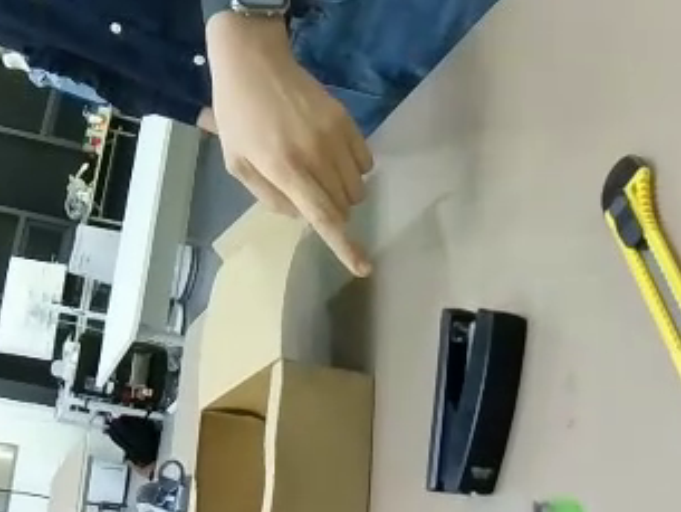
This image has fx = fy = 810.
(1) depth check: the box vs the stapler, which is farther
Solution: the box
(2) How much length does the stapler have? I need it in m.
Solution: approx. 0.112 m
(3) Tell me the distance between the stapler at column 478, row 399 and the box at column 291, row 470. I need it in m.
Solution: approx. 0.195 m
